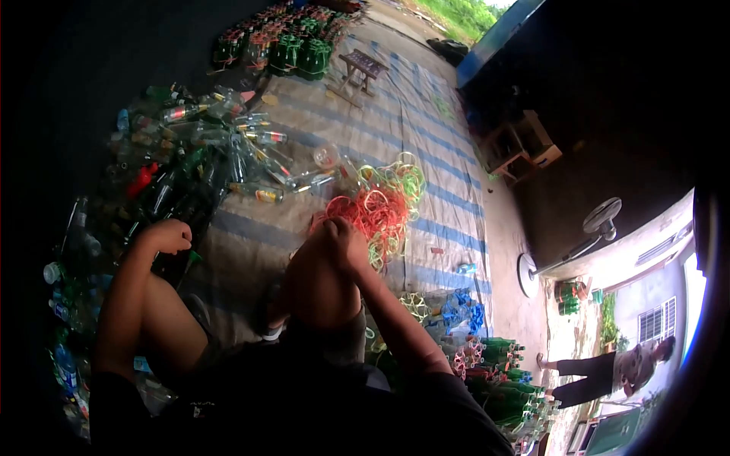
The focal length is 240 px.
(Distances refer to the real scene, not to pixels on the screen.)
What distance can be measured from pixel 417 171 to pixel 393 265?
0.651 m

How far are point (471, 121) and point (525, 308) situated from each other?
6.553 feet

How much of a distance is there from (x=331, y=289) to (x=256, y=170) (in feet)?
2.552

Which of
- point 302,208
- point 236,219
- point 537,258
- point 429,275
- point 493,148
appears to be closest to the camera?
point 236,219

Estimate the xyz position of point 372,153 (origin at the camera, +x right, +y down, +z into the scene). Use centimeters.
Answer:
(10.6, -38.6, 135.6)

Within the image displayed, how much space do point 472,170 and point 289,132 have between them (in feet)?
4.885

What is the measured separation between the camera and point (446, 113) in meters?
2.024

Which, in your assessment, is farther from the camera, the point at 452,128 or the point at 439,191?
the point at 452,128

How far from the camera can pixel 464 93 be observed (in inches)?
95.96

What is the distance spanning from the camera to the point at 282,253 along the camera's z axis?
36.80 inches

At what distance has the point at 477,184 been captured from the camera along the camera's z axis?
67.76 inches

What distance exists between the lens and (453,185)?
61.51 inches

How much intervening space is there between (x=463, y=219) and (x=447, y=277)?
45.8cm

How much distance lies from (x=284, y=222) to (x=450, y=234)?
96.3 cm

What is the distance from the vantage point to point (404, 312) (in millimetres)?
422

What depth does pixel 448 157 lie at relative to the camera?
1704mm

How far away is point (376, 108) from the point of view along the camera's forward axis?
157.9cm

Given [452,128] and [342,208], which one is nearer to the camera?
[342,208]

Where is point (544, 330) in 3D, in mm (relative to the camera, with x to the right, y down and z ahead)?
(1779, 1051, 1462)

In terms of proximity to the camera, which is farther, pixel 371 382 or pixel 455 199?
pixel 455 199

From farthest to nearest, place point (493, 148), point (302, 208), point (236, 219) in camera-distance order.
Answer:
point (493, 148)
point (302, 208)
point (236, 219)

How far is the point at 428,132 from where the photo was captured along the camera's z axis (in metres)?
1.728

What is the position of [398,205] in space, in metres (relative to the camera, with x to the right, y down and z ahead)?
(0.211, -0.063, 1.132)
